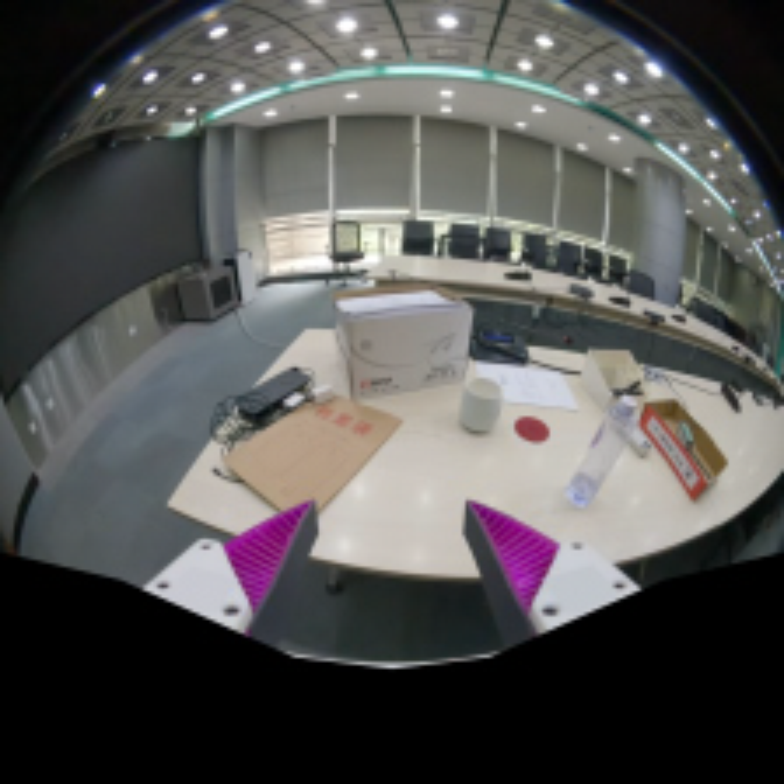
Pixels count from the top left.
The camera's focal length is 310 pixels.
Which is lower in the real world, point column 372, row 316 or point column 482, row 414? point column 482, row 414
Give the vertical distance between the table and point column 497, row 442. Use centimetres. about 0.0 cm
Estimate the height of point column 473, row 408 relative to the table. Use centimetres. about 6.5 cm
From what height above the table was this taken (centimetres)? about 45.1 cm
